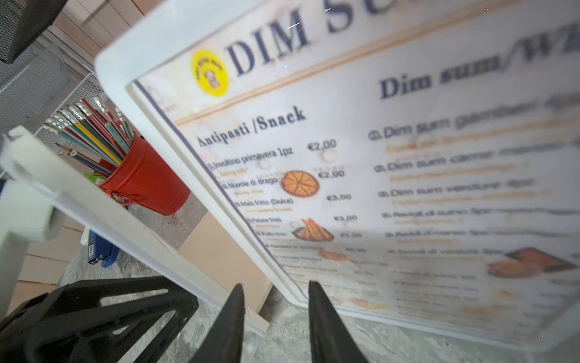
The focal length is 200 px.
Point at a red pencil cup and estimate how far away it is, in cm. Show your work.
Position in the image: (143, 180)
Endpoints: (121, 163), (180, 207)
Size in the image = √((180 − 121)² + (207 − 163)²) = 74 px
True size ≈ 11.5 cm
Depth = focal length × true size ÷ size in the image = 200 × 11.5 ÷ 74 = 31.1 cm
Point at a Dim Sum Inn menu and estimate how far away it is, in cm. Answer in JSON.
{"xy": [379, 125], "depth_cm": 6.3}
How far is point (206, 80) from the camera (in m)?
0.067
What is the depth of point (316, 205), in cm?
9.2
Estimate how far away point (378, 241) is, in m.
0.098
